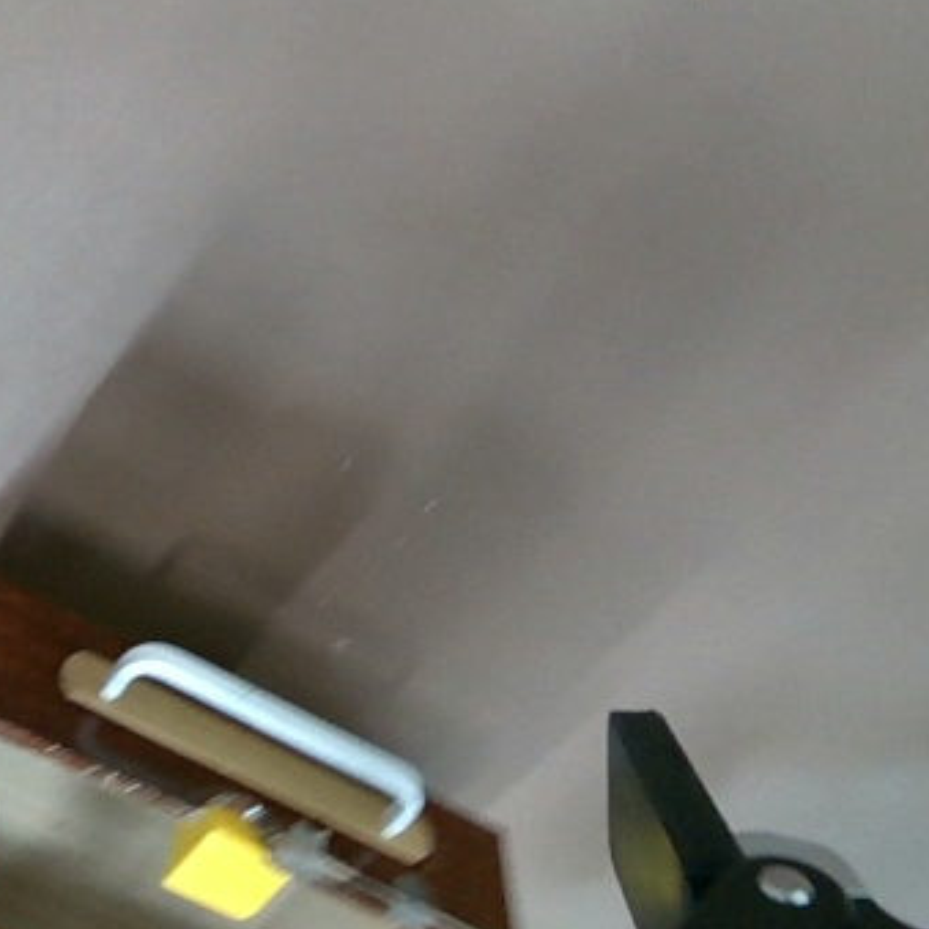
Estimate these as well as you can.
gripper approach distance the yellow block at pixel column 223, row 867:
32.4 cm.
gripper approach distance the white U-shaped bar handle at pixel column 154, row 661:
30.8 cm.
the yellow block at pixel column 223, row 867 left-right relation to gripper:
Left.
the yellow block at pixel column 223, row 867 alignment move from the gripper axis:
Left: 5.5 cm, down: 23.3 cm.
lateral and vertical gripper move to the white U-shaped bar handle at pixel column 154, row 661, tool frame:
Left: 8.2 cm, down: 12.1 cm.
